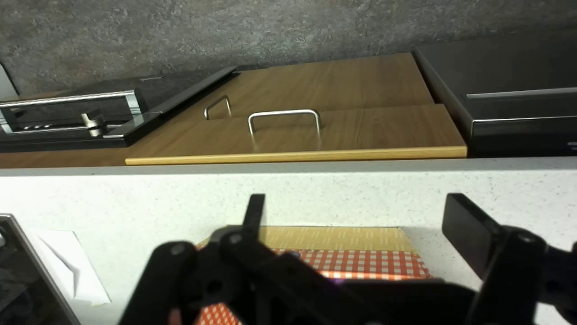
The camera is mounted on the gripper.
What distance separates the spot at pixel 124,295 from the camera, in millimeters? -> The camera is 579 mm from the spot at pixel 124,295.
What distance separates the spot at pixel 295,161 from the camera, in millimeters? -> The camera is 413 mm from the spot at pixel 295,161.
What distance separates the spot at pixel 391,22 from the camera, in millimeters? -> The camera is 1054 mm from the spot at pixel 391,22.
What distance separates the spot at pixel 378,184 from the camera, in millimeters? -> The camera is 364 mm from the spot at pixel 378,184.
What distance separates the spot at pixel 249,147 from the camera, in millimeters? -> The camera is 444 mm from the spot at pixel 249,147.
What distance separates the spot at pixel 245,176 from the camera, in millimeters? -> The camera is 398 mm from the spot at pixel 245,176.
